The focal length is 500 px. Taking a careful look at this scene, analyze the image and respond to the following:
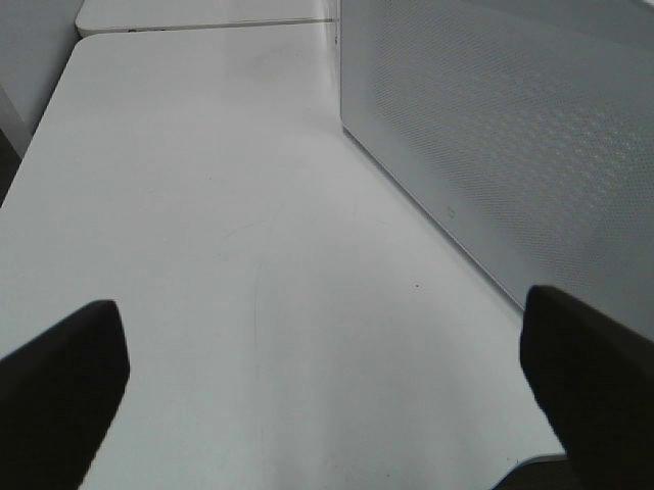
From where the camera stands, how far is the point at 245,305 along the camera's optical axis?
16.36 inches

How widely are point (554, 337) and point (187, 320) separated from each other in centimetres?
34.4

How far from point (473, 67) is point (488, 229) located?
4.91 inches

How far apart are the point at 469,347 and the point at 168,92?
0.446 m

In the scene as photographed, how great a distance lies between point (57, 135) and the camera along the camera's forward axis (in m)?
0.561

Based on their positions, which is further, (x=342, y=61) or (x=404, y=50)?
(x=342, y=61)

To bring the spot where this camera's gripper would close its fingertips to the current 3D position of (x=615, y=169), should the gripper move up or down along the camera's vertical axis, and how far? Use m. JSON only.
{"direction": "up", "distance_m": 0.060}

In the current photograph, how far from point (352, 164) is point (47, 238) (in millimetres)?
296

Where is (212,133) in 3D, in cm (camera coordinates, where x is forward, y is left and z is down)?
(55.5, 12.4, -9.8)

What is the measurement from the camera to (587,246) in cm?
30.9

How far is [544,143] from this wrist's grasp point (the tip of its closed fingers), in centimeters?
24.1

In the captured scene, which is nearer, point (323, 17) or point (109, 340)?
point (109, 340)

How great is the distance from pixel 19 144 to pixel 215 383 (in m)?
0.385

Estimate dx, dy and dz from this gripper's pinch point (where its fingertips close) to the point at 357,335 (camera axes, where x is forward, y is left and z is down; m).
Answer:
(0.275, -0.025, 0.057)

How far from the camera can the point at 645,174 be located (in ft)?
0.839

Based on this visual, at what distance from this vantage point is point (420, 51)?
376mm

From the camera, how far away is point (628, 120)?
25.2 cm

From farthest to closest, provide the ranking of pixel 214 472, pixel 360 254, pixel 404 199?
pixel 404 199, pixel 360 254, pixel 214 472

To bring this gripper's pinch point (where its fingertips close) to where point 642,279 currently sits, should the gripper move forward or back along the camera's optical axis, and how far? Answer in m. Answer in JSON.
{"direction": "forward", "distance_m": 0.162}

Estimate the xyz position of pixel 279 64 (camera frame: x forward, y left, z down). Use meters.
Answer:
(0.635, 0.057, -0.198)

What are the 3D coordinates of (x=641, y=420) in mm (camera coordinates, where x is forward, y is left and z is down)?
(84, -52, 32)

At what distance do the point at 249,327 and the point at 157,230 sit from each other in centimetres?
13.9

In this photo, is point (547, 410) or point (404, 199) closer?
point (547, 410)

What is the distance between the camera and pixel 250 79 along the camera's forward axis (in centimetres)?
61.8

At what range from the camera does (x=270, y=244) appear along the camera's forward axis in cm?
45.6

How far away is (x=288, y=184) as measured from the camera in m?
0.503

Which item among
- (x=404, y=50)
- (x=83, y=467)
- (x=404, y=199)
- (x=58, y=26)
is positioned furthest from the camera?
(x=58, y=26)
